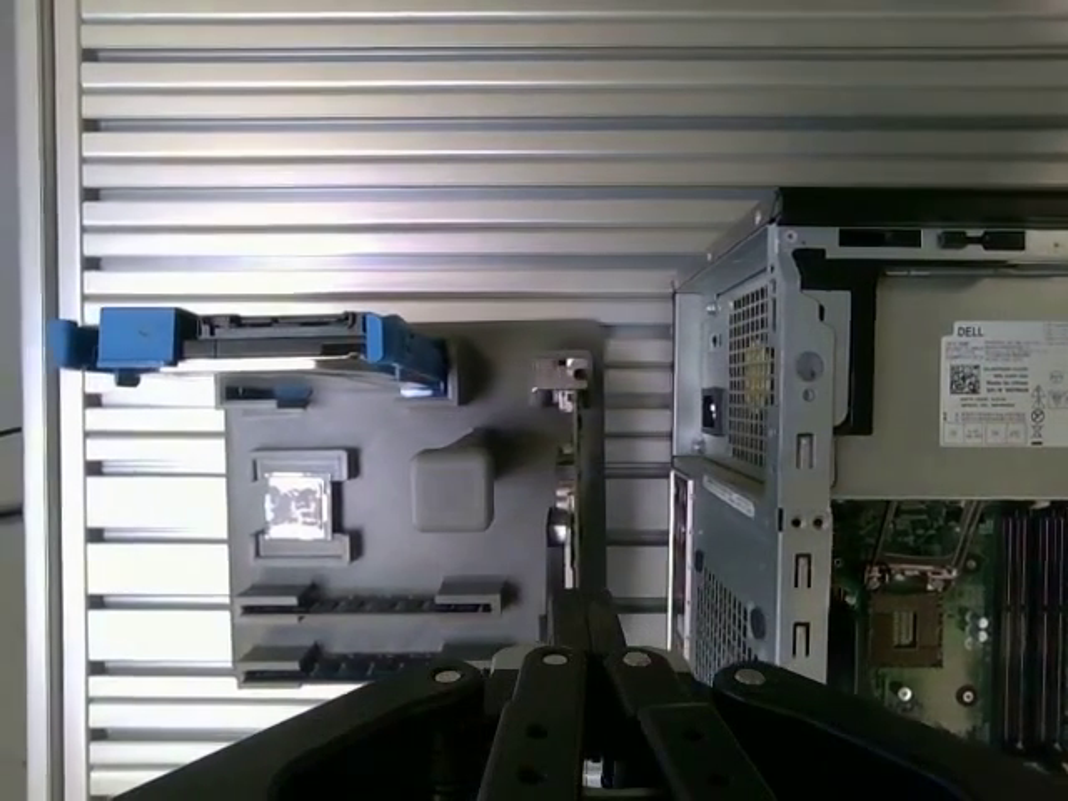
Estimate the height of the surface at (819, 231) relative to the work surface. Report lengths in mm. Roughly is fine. about 163 mm
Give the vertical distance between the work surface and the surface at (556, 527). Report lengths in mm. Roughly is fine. about 71 mm
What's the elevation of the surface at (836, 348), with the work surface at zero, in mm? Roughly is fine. about 166 mm
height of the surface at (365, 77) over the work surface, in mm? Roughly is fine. about 0 mm
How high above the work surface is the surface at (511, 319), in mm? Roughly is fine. about 0 mm
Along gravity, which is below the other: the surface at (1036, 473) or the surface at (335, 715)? the surface at (1036, 473)
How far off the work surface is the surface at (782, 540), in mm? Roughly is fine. about 167 mm
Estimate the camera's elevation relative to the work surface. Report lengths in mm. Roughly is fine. about 376 mm
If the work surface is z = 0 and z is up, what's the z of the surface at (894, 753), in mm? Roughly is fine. about 289 mm
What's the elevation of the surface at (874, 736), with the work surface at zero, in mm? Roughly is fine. about 285 mm
